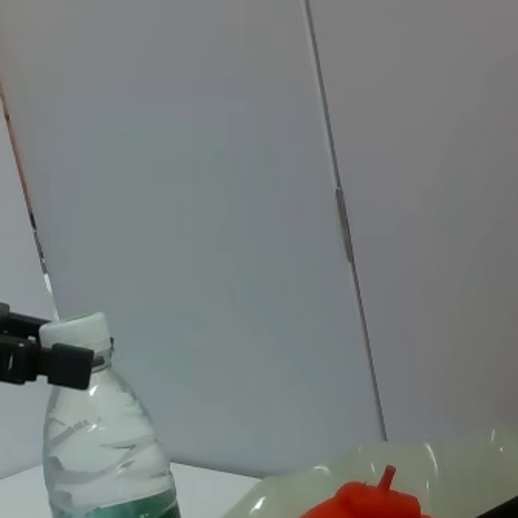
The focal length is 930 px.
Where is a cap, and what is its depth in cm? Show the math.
Location: (87, 331)
Edges: (42, 344), (109, 330)
Size in the image = √((109 − 42)² + (344 − 330)²) = 68 px
Real size ≈ 3.1 cm
Depth = focal length × real size ÷ size in the image = 930 × 3.1 ÷ 68 = 42.4 cm
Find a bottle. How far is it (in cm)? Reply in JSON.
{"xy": [109, 472], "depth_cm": 42.3}
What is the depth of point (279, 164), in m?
0.634
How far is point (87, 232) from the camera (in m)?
0.864
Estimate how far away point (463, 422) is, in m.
0.568
